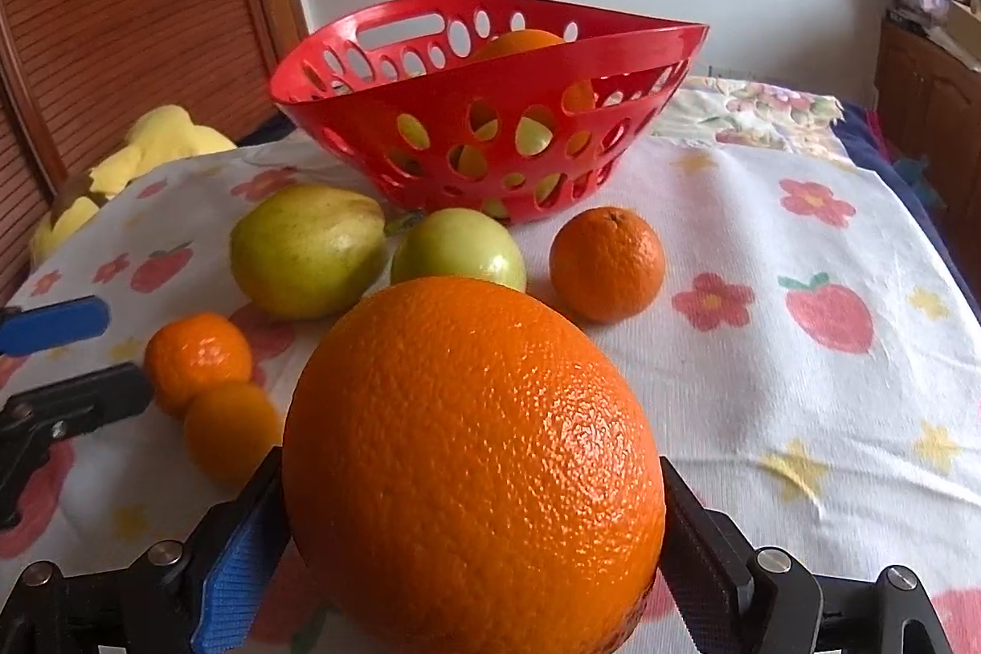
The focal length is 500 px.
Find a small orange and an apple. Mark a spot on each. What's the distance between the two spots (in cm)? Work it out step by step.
Small orange: pixel (604, 260), depth: about 17.1 cm
Apple: pixel (457, 242), depth: about 16.7 cm
Offset across the image: about 5.2 cm
Depth offset = 17.1 - 16.7 = 0.4 cm
Distance = sqrt(offset across the image^2 + depth offset^2) = sqrt(5.2^2 + 0.4^2) = 5.2 cm
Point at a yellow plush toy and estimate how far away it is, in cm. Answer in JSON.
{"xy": [162, 136], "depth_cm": 60.4}
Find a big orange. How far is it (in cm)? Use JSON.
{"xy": [471, 467], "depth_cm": 7.2}
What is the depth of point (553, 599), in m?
0.068
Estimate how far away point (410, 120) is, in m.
0.172
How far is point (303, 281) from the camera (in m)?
0.184
